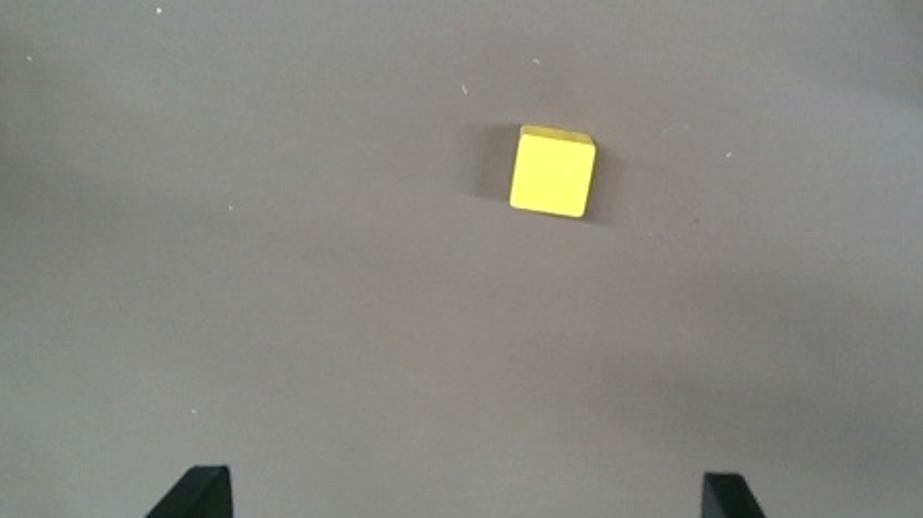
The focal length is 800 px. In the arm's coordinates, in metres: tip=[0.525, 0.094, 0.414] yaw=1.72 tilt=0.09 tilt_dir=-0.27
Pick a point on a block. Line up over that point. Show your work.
Block: pixel (556, 170)
Going straight down, the gripper lands at: (526, 179)
Gap right in the picture ≈ 0.020 m
Gap up in the picture ≈ 0.006 m
Picture right, in the arm's axes = (cos(yaw), sin(yaw)) = (cos(1.72), sin(1.72)) = (-0.149, 0.989)
Picture up, in the arm's axes = (-sin(yaw), cos(yaw)) = (-0.989, -0.149)
Move = gap right × picture right + gap up × picture up = 0.020 × (-0.149, 0.989) + 0.006 × (-0.989, -0.149) = (-0.009, 0.019) m
Target = tip + move = (0.525, 0.094) + (-0.009, 0.019) = (0.516, 0.113) m
Distance to move = √((-0.009)² + 0.019²) = 0.021 m
Lined up already (within 0.02 m)? 0.021 ≥ 0.02, so no
